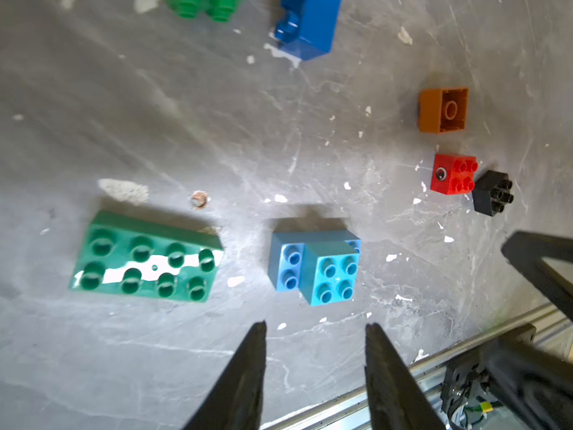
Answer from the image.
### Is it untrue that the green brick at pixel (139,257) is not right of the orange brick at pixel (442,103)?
no

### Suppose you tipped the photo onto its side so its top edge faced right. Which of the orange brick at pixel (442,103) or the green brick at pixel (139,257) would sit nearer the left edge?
the green brick

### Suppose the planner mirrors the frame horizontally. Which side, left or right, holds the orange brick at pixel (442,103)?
left

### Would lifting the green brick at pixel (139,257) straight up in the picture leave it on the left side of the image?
yes

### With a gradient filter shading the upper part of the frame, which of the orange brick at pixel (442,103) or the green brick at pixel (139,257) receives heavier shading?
the orange brick

